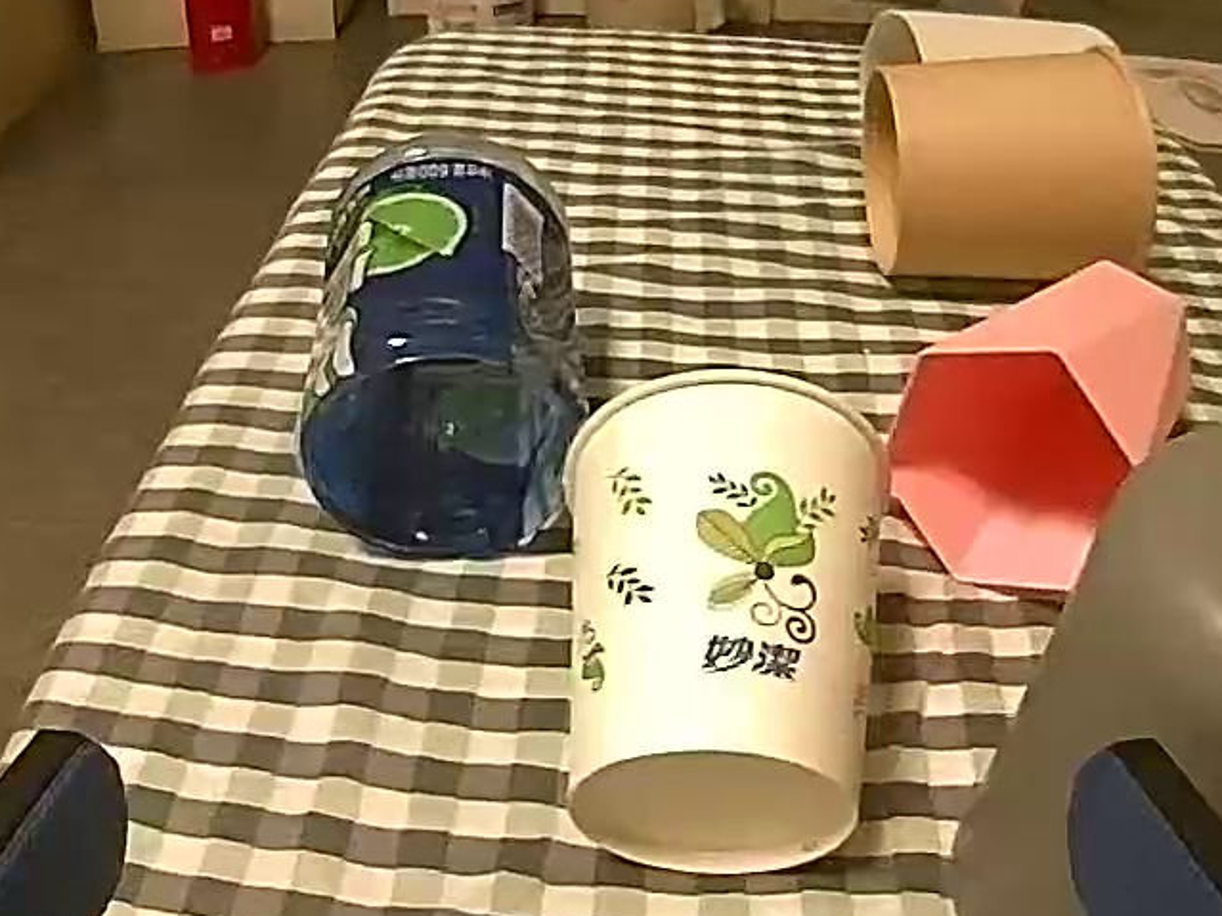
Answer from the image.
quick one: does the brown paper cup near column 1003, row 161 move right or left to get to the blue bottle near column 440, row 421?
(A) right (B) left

B

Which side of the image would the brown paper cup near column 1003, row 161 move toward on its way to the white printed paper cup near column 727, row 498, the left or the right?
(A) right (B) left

B

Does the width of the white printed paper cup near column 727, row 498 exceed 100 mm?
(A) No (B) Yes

A

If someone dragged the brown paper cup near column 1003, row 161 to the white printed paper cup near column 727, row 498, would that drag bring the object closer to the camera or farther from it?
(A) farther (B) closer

B

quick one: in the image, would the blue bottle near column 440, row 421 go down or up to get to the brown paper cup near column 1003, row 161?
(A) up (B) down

A

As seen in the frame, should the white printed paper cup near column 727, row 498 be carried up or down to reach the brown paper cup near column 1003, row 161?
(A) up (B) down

A

